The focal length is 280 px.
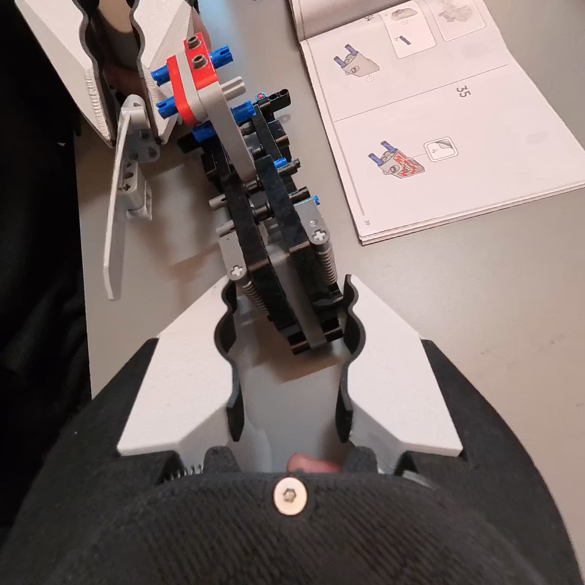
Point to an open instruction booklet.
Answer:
(443, 113)

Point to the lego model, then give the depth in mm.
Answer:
(263, 220), 111 mm

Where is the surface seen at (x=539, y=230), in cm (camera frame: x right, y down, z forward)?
(12.8, -3.2, 14.8)

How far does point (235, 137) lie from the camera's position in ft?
0.337

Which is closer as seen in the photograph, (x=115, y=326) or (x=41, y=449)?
(x=115, y=326)

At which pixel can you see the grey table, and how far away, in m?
[478, 347], 0.134 m

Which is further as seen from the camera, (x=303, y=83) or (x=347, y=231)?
(x=303, y=83)

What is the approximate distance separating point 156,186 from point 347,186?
14.5 cm

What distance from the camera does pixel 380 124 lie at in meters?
0.193

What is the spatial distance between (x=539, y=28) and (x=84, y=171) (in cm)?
35.4

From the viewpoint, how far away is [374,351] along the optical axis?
8.6 centimetres

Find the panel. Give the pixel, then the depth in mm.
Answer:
(119,202), 102 mm

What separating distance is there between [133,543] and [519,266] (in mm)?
180

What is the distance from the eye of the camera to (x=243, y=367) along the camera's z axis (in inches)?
6.06

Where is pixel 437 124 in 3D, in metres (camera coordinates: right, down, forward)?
(0.092, -0.107, 0.183)

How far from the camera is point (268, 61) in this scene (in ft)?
0.790

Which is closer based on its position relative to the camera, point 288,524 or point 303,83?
point 288,524

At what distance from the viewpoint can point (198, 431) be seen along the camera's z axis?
0.207 feet

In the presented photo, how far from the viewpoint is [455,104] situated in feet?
0.609

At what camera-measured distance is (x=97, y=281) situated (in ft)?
0.642

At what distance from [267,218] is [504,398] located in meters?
0.131
